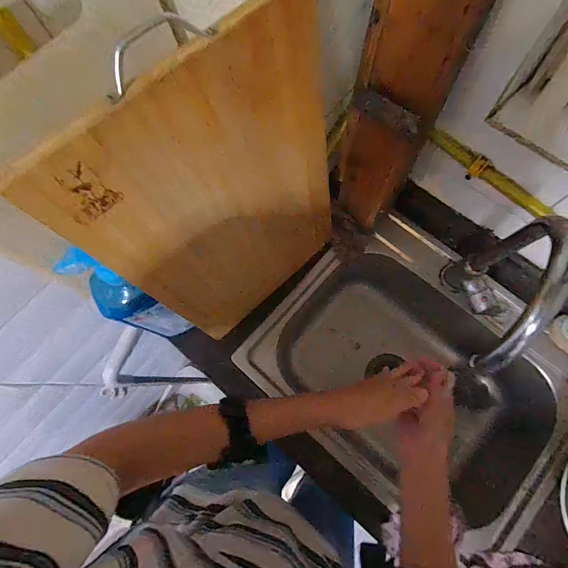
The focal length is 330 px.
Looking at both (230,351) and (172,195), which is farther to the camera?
(230,351)

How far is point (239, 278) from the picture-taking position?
0.519 metres

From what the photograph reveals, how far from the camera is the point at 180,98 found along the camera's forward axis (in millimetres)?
268

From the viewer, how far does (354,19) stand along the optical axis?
0.392 m

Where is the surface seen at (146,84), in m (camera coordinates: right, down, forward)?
(-0.100, -0.146, 0.254)

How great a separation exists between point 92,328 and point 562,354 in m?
0.897

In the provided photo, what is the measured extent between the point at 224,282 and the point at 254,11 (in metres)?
0.325

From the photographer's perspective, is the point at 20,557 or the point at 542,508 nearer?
the point at 20,557

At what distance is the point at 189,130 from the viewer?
0.953 feet

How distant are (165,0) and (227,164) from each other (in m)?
0.181

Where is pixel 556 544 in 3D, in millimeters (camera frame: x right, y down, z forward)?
(410, 392, 468)

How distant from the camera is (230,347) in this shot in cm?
60.3

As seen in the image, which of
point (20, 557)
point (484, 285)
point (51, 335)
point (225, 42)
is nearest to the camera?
point (20, 557)

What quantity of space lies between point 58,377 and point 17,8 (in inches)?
25.42

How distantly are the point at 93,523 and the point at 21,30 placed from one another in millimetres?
419

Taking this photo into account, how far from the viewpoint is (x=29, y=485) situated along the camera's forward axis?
0.735ft

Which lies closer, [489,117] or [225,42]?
[225,42]

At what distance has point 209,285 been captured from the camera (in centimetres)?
48.8

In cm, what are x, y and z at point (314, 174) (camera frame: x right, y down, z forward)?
(4.4, -15.3, 47.2)

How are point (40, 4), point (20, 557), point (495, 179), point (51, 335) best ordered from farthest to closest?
point (51, 335) → point (495, 179) → point (40, 4) → point (20, 557)

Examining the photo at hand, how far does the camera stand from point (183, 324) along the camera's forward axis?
0.591 metres

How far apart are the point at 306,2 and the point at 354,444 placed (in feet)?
1.896

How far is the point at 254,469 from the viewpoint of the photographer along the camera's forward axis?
538 mm
